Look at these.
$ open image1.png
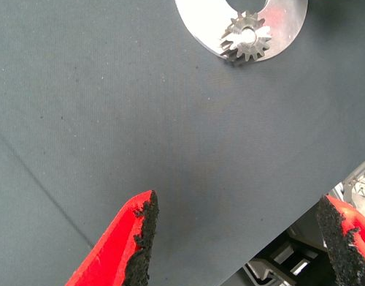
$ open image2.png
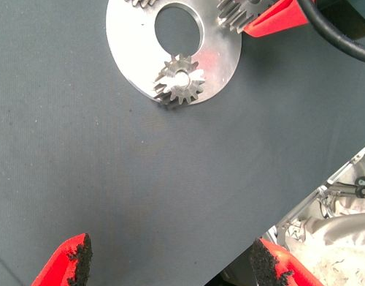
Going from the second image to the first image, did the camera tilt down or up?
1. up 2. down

2

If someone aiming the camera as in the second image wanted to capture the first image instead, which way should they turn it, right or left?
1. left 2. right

1

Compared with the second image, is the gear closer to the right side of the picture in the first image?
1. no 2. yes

2

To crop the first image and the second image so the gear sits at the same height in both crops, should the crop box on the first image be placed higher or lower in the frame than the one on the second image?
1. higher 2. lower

1

